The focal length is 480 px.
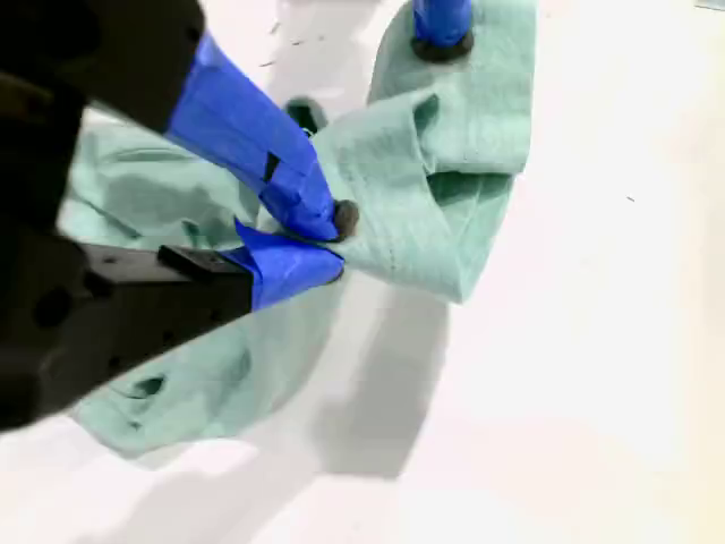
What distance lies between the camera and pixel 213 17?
1.133ft

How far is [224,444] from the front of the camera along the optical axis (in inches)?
7.73

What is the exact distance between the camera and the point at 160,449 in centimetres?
19.4

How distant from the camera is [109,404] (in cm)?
18.8

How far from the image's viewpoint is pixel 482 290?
23.8 cm
